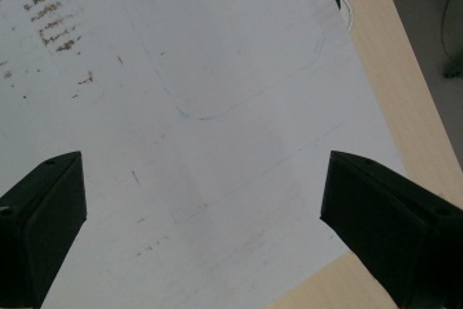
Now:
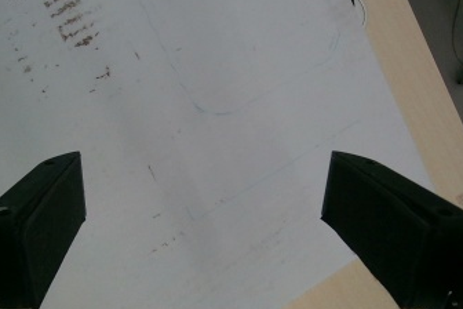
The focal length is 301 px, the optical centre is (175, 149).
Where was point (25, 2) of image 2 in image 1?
[4, 5]
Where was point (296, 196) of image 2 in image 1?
[280, 199]
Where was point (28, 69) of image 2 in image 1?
[8, 75]
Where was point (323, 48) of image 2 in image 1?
[308, 52]
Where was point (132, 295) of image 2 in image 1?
[117, 298]
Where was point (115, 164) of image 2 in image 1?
[98, 170]
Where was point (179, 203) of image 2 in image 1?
[163, 207]
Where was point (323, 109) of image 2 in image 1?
[307, 113]
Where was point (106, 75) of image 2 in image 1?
[89, 80]
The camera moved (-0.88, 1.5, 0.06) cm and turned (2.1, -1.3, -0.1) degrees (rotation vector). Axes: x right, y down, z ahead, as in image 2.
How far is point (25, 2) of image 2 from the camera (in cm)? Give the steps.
Same point in image 1: (4, 5)
Lens distortion: small
Corrected for the turn = (4, 5) rotated by (-2.1, 1.3, 0.1) degrees = (16, 20)
Parallax in y = 20 - 2 = 18 px
Pixels from centre = 20 - 149 = -129 px
Depth = (focal length · move down - pixels from centre · move ahead) / parallax = (301 · 1.5 - (-129) · 0.06) / 18 = (451.5 - (-7.74)) / 18 = 459.24 / 18 = 25.5 cm
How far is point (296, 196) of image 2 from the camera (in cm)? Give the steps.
Same point in image 1: (280, 199)
Lens distortion: small
Corrected for the turn = (280, 199) rotated by (-2.1, 1.3, 0.1) degrees = (288, 211)
Parallax in y = 211 - 196 = 15 px
Pixels from centre = 211 - 149 = 62 px
Depth = (focal length · move down - pixels from centre · move ahead) / parallax = (301 · 1.5 - 62 · 0.06) / 15 = (451.5 - 3.72) / 15 = 447.78 / 15 = 29.9 cm
